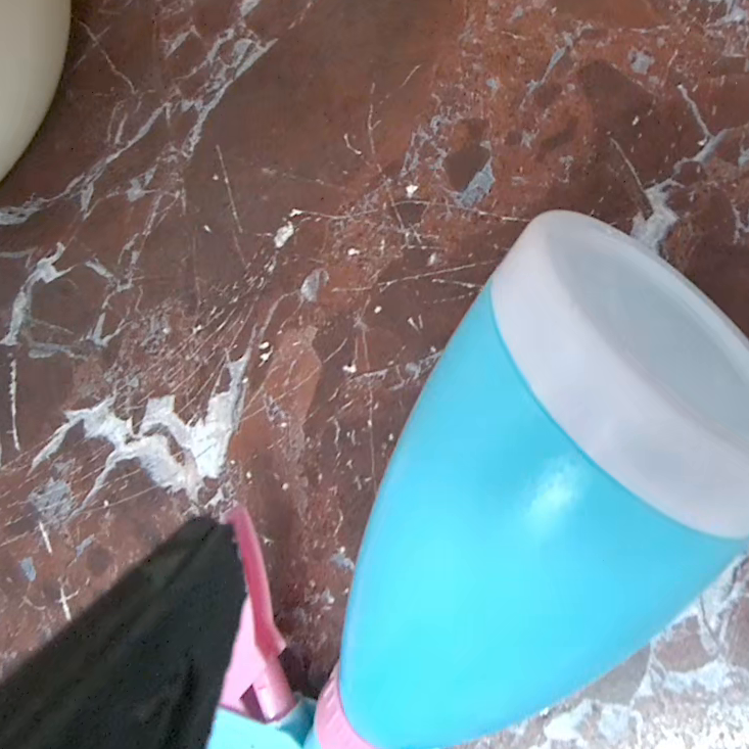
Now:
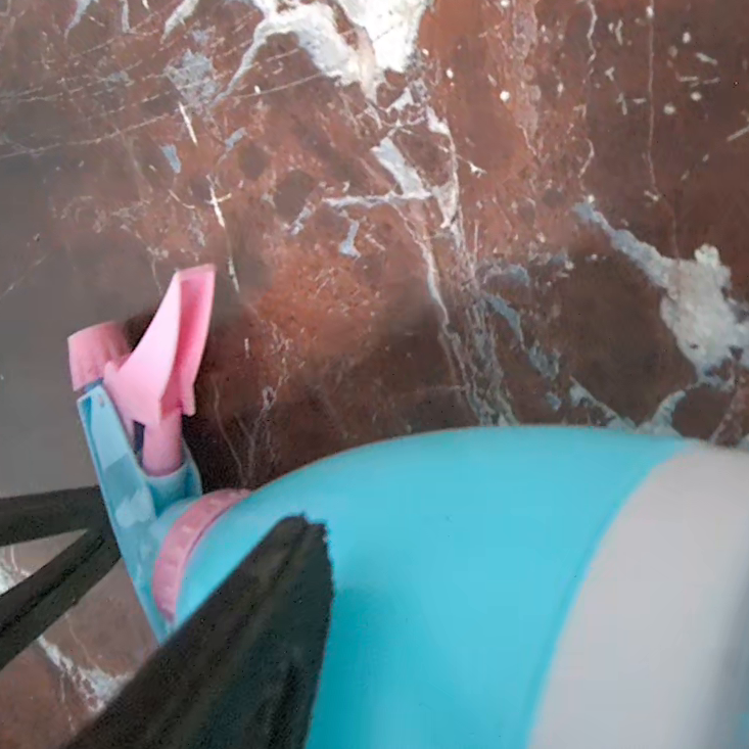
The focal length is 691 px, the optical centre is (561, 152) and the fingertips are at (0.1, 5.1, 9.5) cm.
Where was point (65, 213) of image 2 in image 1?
out of view
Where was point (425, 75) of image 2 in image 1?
[232, 478]
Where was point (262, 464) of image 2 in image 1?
out of view
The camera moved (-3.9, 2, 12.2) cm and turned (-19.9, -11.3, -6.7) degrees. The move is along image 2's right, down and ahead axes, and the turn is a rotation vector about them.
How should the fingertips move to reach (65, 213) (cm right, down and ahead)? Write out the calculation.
Match in image 1: out of view, so can't triangulate
Estimated depth ≈ 21.6 cm
Right of the camera = (x − centre x) × depth ÷ focal length = (65 − 561) × 21.6 ÷ 691 = -15.5 cm
Down from the camera = (y − centre y) × depth ÷ focal length = (213 − 152) × 21.6 ÷ 691 = 1.9 cm
Offset = (right, down, depth) − fingertips = (-15.5, 1.9, 21.6) − (0.1, 5.1, 9.5) = (-15.6, -3.2, 12.1) cm
Between the fingers? no
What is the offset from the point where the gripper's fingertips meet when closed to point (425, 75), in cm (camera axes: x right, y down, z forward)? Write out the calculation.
Match in image 1: (232, 478)
Lens distortion: small, but non-square pixels can throw off triangulation
Estimated depth ≈ 16.1 cm
Right of the camera = (x − centre x) × depth ÷ focal length = (425 − 561) × 16.1 ÷ 691 = -3.2 cm
Down from the camera = (y − centre y) × depth ÷ focal length = (75 − 152) × 16.1 ÷ 691 = -1.8 cm
Offset = (right, down, depth) − fingertips = (-3.2, -1.8, 16.1) − (0.1, 5.1, 9.5) = (-3.3, -6.9, 6.6) cm
Between the fingers? no
